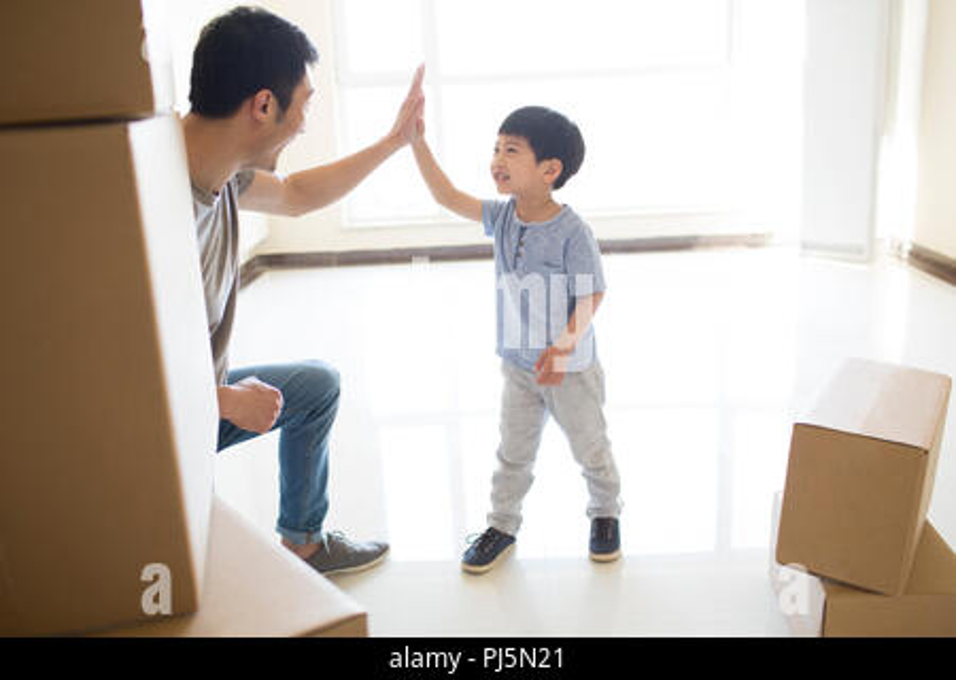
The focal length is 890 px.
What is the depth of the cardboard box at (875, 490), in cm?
138.8
